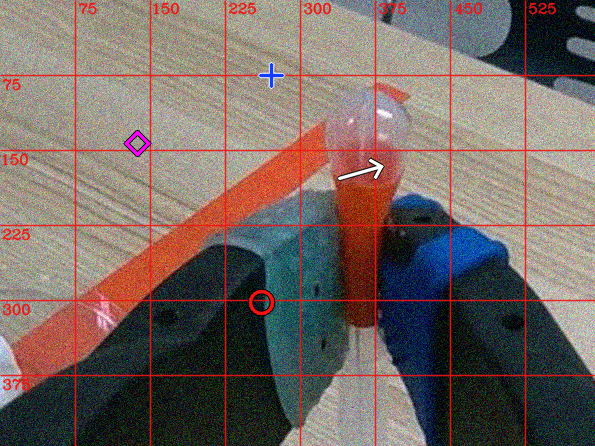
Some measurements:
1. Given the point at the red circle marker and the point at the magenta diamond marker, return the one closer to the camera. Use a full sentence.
Of the point at the red circle marker and the point at the magenta diamond marker, the one in front from the camera's view is the point at the red circle marker.
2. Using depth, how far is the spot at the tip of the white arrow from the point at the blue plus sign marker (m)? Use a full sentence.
The segment joining the spot at the tip of the white arrow and the point at the blue plus sign marker has a length of 0.298m.
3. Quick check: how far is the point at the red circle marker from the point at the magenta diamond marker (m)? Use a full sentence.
distance from the point at the red circle marker to the point at the magenta diamond marker is roughly 0.261m
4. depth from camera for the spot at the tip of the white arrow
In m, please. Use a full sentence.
The spot at the tip of the white arrow is at a depth of 0.114m.
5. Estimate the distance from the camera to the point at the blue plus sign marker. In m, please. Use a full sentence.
The depth of the point at the blue plus sign marker is 0.404m.
